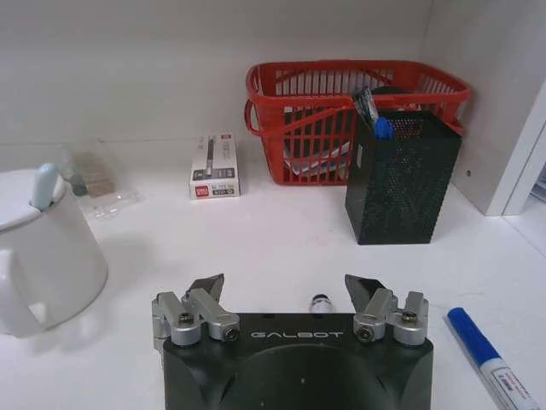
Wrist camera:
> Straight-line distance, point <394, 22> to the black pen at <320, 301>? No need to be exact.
41 centimetres.
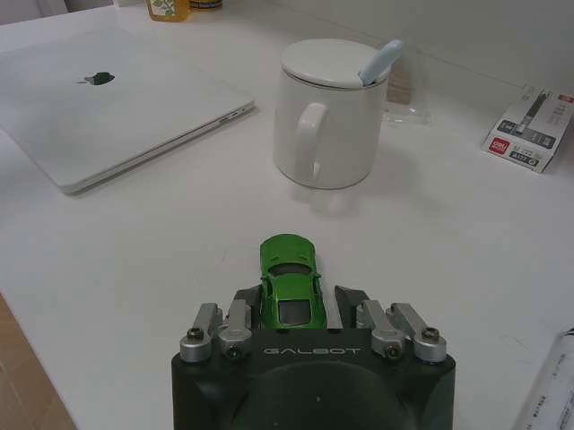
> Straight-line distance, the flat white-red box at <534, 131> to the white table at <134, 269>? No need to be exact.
38 centimetres.
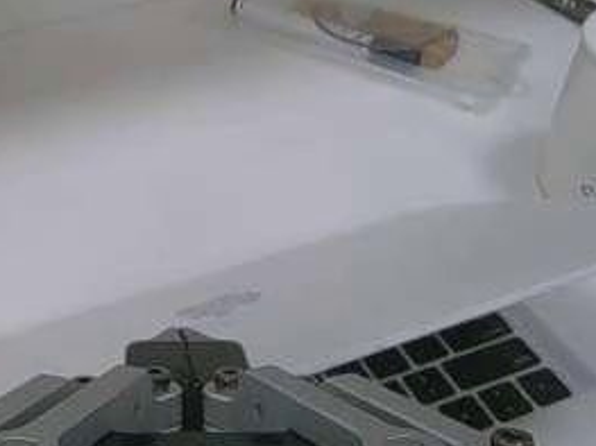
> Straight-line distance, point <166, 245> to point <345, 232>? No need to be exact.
9 centimetres.
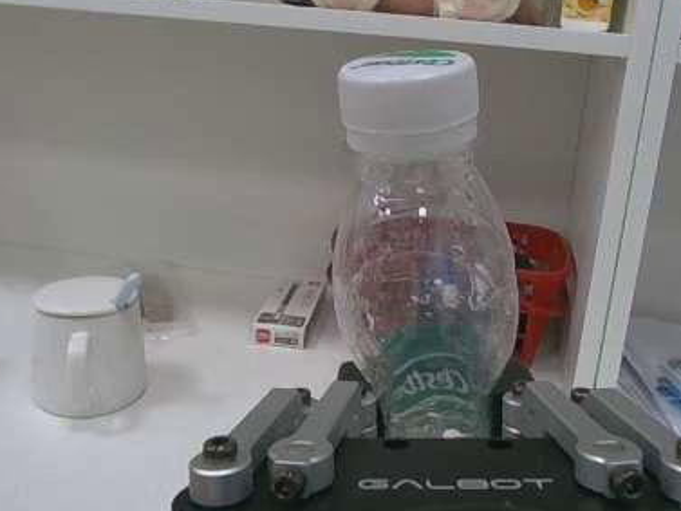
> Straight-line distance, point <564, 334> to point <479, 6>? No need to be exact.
35 centimetres.
